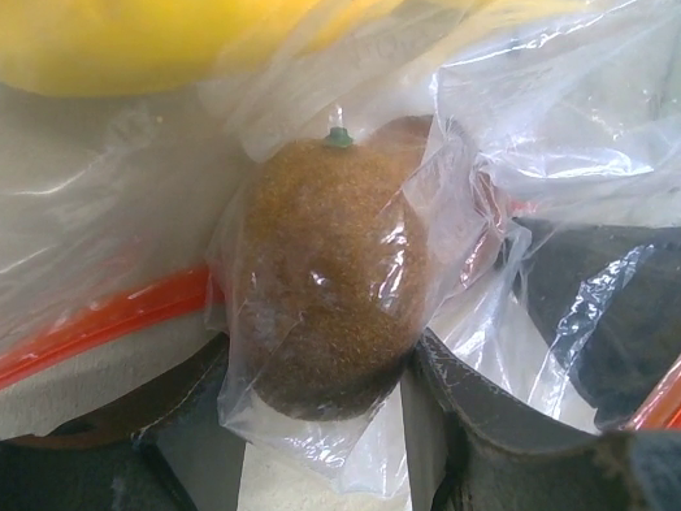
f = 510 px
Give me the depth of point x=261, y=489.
About 171 millimetres from the camera.
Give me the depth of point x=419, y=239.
About 119 millimetres from the camera.
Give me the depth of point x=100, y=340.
About 126 millimetres from the camera.
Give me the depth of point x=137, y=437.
About 69 millimetres from the camera.
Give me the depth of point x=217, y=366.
About 107 millimetres from the camera.
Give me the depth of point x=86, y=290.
About 122 millimetres from the camera.
